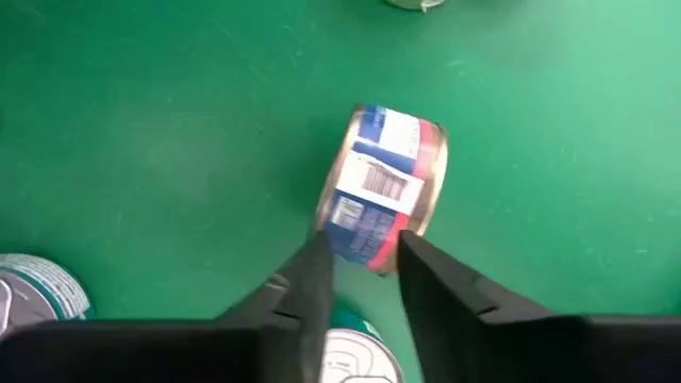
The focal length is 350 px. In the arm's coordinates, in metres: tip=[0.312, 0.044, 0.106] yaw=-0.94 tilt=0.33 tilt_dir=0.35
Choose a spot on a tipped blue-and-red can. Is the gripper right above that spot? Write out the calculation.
Tipped blue-and-red can: at (382, 186)
Where the gripper would land: (366, 241)
Error right in the image ~ 0.005 m
Error up in the image ~ 0.019 m
Image right, in the arm's axes = (cos(yaw), sin(yaw)) = (cos(-0.94), sin(-0.94)) = (0.590, -0.808)
Image up, in the arm's axes = (-sin(yaw), cos(yaw)) = (0.808, 0.590)
Move = error right * image right + error up * image up = 0.005 * (0.590, -0.808) + 0.019 * (0.808, 0.590) = (0.018, 0.007) m
New position = tip + move = (0.312, 0.044) + (0.018, 0.007) = (0.330, 0.051) m
Distance to move = sqrt(0.018**2 + 0.007**2) = 0.019 m
Lined up (within 0.02 m)? 0.019 < 0.02, so yes
